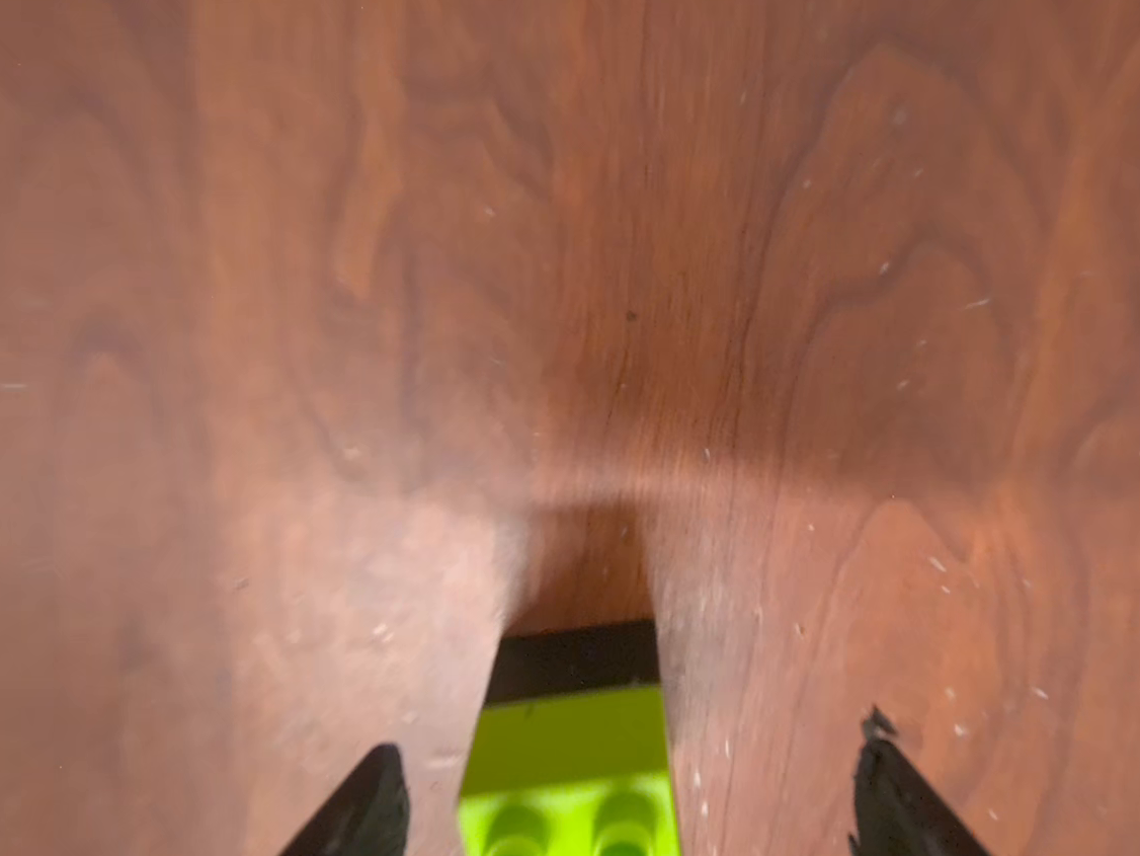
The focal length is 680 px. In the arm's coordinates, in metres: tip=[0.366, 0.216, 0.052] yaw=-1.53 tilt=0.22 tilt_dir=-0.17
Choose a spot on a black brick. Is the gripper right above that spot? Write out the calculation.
Black brick: pixel (574, 662)
Where the gripper would land: (652, 760)
Gap right in the picture ≈ -0.013 m
Gap up in the picture ≈ 0.000 m
Picture right, in the arm's axes = (cos(yaw), sin(yaw)) = (cos(-1.53), sin(-1.53)) = (0.041, -0.999)
Picture up, in the arm's axes = (-sin(yaw), cos(yaw)) = (0.999, 0.041)
Move = gap right × picture right + gap up × picture up = -0.013 × (0.041, -0.999) + 0.000 × (0.999, 0.041) = (-0.001, 0.013) m
Target = tip + move = (0.366, 0.216) + (-0.001, 0.013) = (0.365, 0.229) m
Distance to move = √((-0.001)² + 0.013²) = 0.013 m
Lined up (within 0.02 m)? 0.013 < 0.02, so yes
